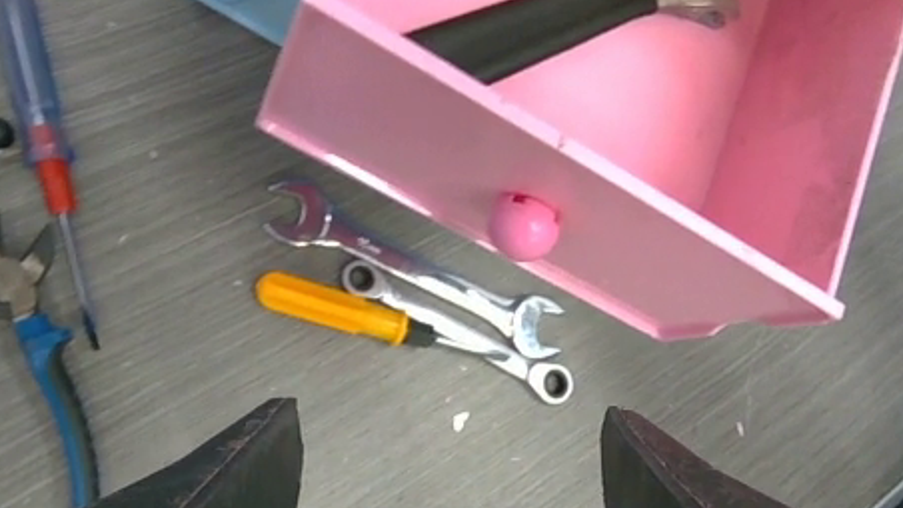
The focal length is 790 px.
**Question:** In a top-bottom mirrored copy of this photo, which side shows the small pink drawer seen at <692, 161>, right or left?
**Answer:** right

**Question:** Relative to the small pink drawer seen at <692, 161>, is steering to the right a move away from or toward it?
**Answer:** toward

